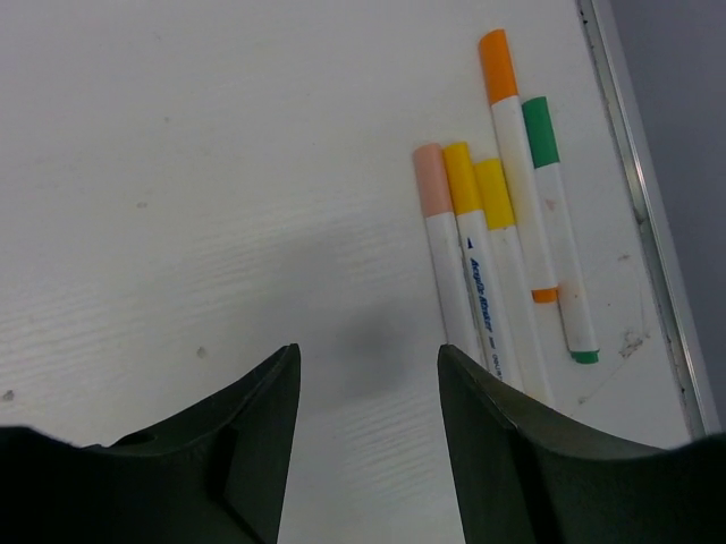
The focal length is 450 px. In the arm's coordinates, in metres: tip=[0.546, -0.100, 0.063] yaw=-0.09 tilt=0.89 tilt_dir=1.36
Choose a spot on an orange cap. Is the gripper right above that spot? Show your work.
Orange cap: pixel (495, 57)
Going straight down, the gripper lands at: (354, 321)
Error right in the image ≈ 0.060 m
Error up in the image ≈ 0.114 m
Image right, in the arm's axes = (cos(yaw), sin(yaw)) = (cos(-0.09), sin(-0.09)) = (0.996, -0.090)
Image up, in the arm's axes = (-sin(yaw), cos(yaw)) = (0.090, 0.996)
Move = error right × image right + error up × image up = 0.060 × (0.996, -0.090) + 0.114 × (0.090, 0.996) = (0.070, 0.108) m
New position = tip + move = (0.546, -0.100) + (0.070, 0.108) = (0.616, 0.008) m
Distance to move = √(0.070² + 0.108²) = 0.129 m
Lined up (within 0.02 m)? 0.129 ≥ 0.02, so no
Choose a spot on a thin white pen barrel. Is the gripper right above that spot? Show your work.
Thin white pen barrel: pixel (442, 231)
Going straight down, the gripper lands at: (354, 321)
Error right in the image ≈ 0.038 m
Error up in the image ≈ 0.038 m
Image right, in the arm's axes = (cos(yaw), sin(yaw)) = (cos(-0.09), sin(-0.09)) = (0.996, -0.090)
Image up, in the arm's axes = (-sin(yaw), cos(yaw)) = (0.090, 0.996)
Move = error right × image right + error up × image up = 0.038 × (0.996, -0.090) + 0.038 × (0.090, 0.996) = (0.041, 0.034) m
New position = tip + move = (0.546, -0.100) + (0.041, 0.034) = (0.587, -0.066) m
Distance to move = √(0.041² + 0.034²) = 0.053 m
Lined up (within 0.02 m)? 0.053 ≥ 0.02, so no
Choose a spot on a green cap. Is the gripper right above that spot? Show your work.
Green cap: pixel (542, 144)
Going straight down, the gripper lands at: (354, 321)
Error right in the image ≈ 0.081 m
Error up in the image ≈ 0.077 m
Image right, in the arm's axes = (cos(yaw), sin(yaw)) = (cos(-0.09), sin(-0.09)) = (0.996, -0.090)
Image up, in the arm's axes = (-sin(yaw), cos(yaw)) = (0.090, 0.996)
Move = error right × image right + error up × image up = 0.081 × (0.996, -0.090) + 0.077 × (0.090, 0.996) = (0.088, 0.069) m
New position = tip + move = (0.546, -0.100) + (0.088, 0.069) = (0.634, -0.031) m
Distance to move = √(0.088² + 0.069²) = 0.112 m
Lined up (within 0.02 m)? 0.112 ≥ 0.02, so no
